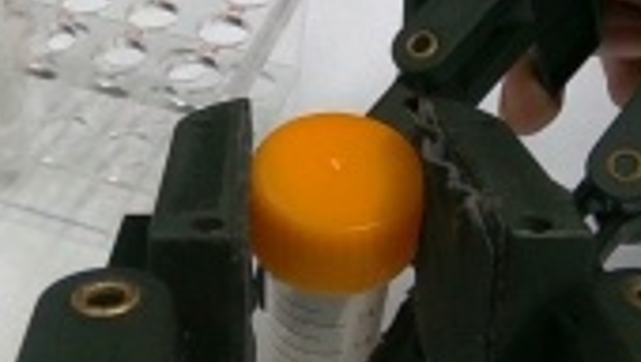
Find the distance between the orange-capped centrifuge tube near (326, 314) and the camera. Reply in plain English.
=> The z-distance from the camera to the orange-capped centrifuge tube near (326, 314) is 0.103 m.
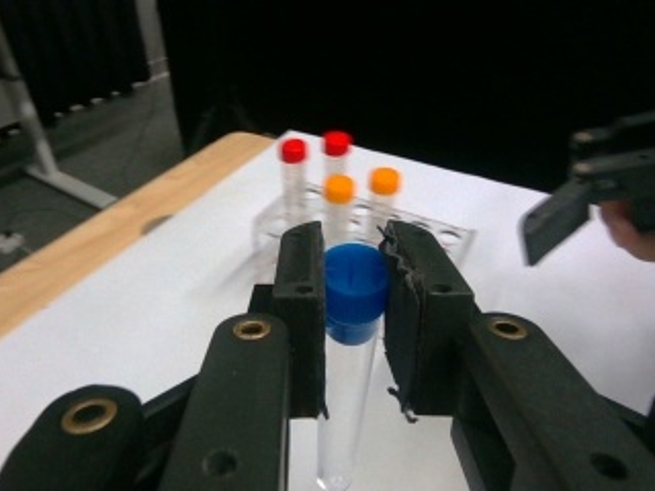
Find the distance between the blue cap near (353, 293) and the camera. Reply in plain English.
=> The z-distance from the camera to the blue cap near (353, 293) is 0.092 m.
